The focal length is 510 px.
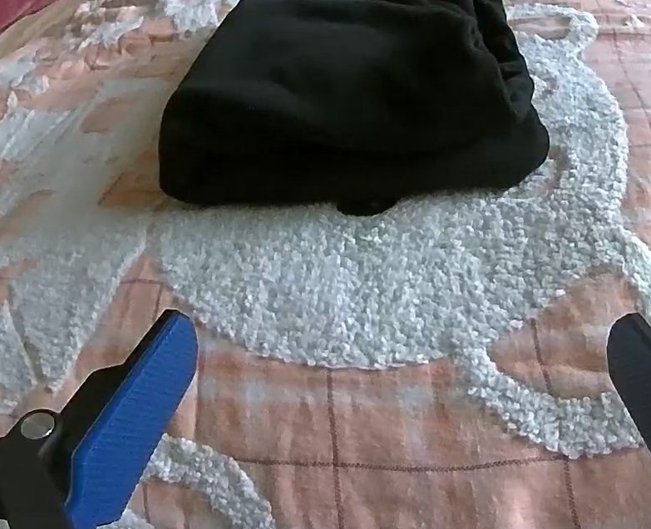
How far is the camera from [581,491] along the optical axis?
0.477 ft

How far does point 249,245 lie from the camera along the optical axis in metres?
0.238

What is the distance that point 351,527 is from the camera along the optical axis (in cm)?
16.0

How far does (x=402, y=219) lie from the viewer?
0.230m

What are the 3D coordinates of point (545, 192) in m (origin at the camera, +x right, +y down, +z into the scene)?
(0.101, -0.031, 0.218)

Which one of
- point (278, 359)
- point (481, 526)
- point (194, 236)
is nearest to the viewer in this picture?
point (481, 526)

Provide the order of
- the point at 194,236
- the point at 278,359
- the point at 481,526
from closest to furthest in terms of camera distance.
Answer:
the point at 481,526
the point at 278,359
the point at 194,236

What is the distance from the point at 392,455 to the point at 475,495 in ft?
0.105

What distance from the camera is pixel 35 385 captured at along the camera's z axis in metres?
0.216

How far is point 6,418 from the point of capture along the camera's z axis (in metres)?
0.209

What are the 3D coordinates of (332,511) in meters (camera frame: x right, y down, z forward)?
(0.000, 0.087, 0.164)

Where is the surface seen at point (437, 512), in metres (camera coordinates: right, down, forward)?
(0.034, 0.085, 0.156)

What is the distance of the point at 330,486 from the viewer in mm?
170

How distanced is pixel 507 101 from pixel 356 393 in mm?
138

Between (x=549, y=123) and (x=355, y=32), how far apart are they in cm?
12.0

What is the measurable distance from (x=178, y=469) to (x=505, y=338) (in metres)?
0.136

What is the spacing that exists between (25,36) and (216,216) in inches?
26.93

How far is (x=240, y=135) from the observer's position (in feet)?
0.782

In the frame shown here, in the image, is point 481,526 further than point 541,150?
No

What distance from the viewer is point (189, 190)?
0.260 meters

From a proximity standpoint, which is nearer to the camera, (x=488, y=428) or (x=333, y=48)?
(x=488, y=428)

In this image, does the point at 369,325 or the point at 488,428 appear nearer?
the point at 488,428

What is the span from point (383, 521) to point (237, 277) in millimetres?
121
